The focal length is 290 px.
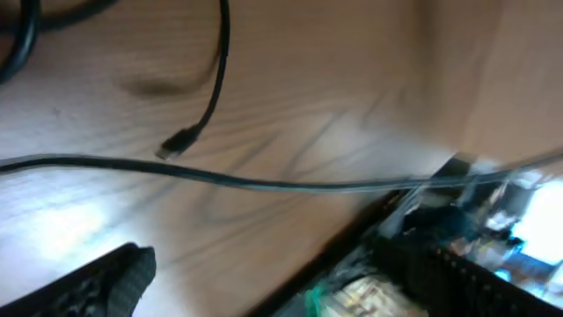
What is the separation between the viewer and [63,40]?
130 mm

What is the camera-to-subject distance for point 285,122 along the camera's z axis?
25.8 centimetres

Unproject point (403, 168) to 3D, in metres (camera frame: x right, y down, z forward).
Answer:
(0.224, 0.018, 0.533)

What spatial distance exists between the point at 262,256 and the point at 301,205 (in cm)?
6.9

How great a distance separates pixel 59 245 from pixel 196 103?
0.113m

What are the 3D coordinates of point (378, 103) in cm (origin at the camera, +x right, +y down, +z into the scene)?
(12.5, -7.3, 37.4)

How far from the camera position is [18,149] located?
13.2cm

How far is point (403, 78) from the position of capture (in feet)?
1.318

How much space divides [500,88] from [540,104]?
91 mm

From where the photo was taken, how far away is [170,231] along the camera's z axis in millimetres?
208

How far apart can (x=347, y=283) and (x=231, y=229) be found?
0.267m

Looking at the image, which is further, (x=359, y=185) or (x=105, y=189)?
(x=359, y=185)

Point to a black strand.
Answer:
[263,183]

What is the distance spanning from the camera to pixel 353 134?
35.4 centimetres

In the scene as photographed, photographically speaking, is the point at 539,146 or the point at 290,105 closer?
the point at 290,105

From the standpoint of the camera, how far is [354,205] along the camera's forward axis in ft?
1.408

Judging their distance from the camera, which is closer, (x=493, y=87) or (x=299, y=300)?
(x=299, y=300)

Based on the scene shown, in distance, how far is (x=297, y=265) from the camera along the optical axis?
36.5cm
